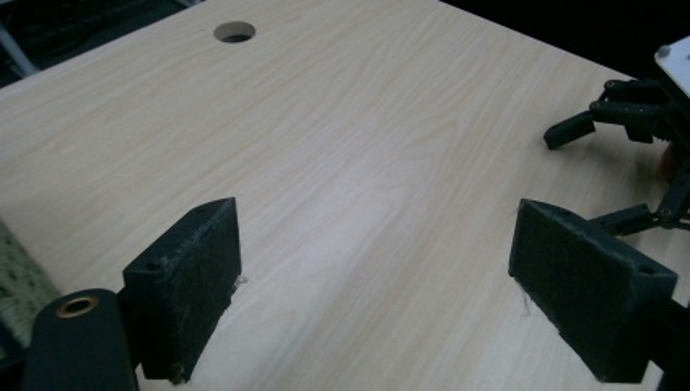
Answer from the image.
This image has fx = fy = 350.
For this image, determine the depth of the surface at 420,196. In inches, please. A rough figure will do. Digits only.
12
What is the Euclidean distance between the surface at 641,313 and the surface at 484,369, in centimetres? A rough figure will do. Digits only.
18
